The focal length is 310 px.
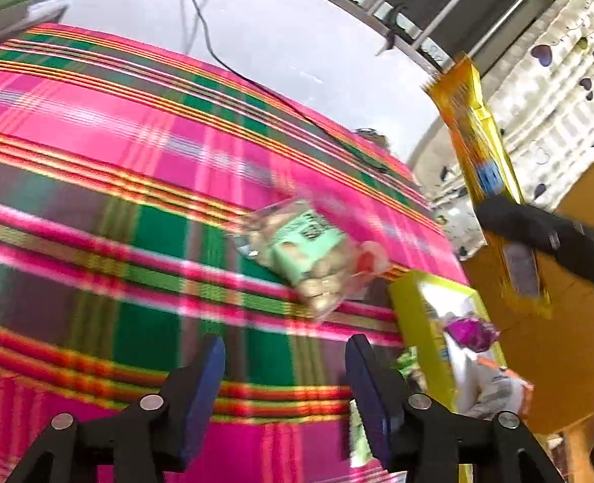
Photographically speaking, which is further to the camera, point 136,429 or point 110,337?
point 110,337

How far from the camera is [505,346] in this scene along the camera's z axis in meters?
0.836

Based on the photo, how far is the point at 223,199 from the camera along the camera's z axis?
249 millimetres

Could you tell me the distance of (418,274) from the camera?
11.25 inches

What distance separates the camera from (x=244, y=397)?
15.6 centimetres

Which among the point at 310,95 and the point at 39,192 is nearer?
the point at 39,192

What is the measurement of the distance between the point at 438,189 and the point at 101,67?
2.681ft

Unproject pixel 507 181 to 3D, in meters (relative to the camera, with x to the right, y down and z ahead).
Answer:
(0.100, -0.030, 0.122)

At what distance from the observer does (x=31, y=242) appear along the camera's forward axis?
13.4 cm

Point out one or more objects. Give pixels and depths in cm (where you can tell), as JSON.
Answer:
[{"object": "clear snack bag", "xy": [310, 257]}, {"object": "plaid cloth", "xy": [81, 226], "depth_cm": 16.1}]

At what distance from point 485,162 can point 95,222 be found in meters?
0.222

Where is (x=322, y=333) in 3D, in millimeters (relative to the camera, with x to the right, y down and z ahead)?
(19, 66, 218)

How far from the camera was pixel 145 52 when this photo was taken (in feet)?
1.173

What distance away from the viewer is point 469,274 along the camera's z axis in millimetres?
1037

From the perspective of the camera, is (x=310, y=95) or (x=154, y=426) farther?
(x=310, y=95)

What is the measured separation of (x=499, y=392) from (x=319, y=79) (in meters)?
0.702

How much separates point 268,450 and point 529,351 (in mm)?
1006

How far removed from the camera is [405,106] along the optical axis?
738mm
